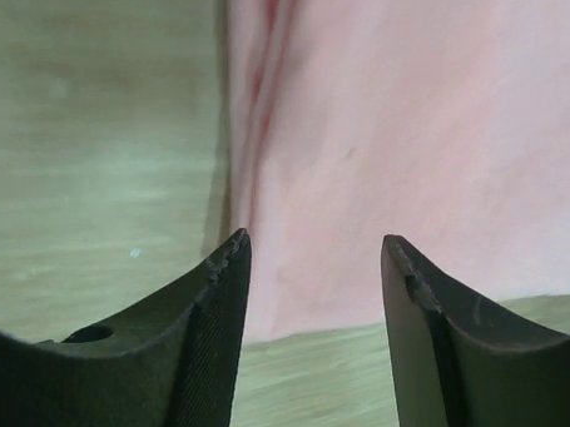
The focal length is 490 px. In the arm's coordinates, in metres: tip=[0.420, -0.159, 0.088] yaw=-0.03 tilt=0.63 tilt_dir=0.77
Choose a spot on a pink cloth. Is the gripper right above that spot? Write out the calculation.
Pink cloth: pixel (467, 53)
Spot straight below the gripper: (267, 184)
Gap right in the picture: about 0.085 m
Gap up in the picture: about 0.044 m
Picture right, in the arm's axes = (cos(yaw), sin(yaw)) = (cos(-0.03), sin(-0.03)) = (1.000, -0.030)
Picture up, in the arm's axes = (-sin(yaw), cos(yaw)) = (0.030, 1.000)
Move = gap right * picture right + gap up * picture up = 0.085 * (1.000, -0.030) + 0.044 * (0.030, 1.000) = (0.086, 0.041) m
Goal = tip + move = (0.420, -0.159) + (0.086, 0.041) = (0.506, -0.118) m
Length of the move = sqrt(0.086^2 + 0.041^2) = 0.095 m
Lined up (within 0.02 m)? 0.095 >= 0.02, so no
